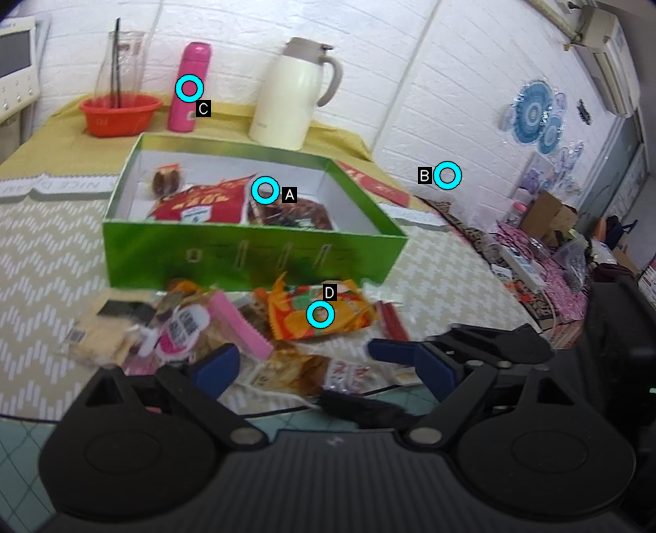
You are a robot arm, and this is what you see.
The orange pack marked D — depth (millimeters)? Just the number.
252
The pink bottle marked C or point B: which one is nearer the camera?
pink bottle marked C
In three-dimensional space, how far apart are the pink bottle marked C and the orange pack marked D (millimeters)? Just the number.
558
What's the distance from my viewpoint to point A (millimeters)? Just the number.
429
